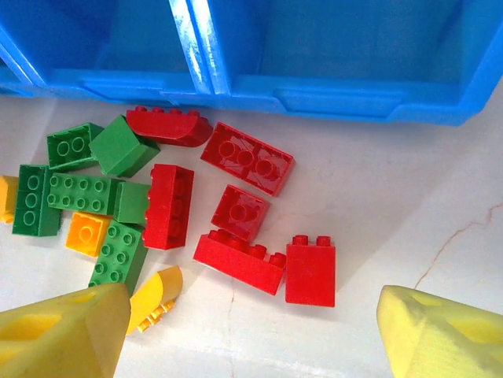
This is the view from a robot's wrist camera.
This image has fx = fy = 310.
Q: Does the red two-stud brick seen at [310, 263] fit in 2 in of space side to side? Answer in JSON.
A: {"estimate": true}
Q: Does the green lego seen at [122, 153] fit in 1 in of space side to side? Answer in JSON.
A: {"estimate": false}
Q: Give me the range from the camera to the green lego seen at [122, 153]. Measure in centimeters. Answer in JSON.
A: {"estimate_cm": 24.4}
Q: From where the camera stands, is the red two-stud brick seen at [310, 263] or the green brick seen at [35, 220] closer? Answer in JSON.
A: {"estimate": "red two-stud brick"}
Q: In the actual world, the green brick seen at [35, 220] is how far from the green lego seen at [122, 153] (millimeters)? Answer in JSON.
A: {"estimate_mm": 111}
